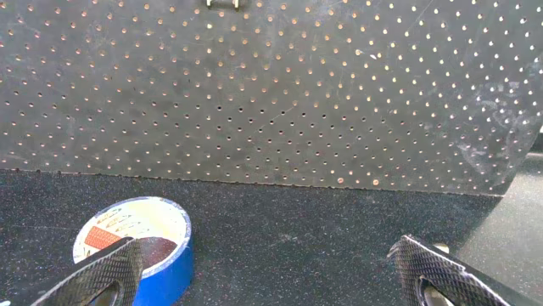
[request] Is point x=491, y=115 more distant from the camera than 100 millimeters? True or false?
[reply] true
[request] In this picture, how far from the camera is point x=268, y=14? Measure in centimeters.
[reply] 27.9 centimeters
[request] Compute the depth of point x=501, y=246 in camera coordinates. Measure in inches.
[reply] 12.6 inches
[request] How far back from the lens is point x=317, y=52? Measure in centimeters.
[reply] 29.6 centimeters
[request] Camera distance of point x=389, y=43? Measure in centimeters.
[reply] 29.2 centimeters
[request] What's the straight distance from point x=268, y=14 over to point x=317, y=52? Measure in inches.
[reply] 2.5 inches
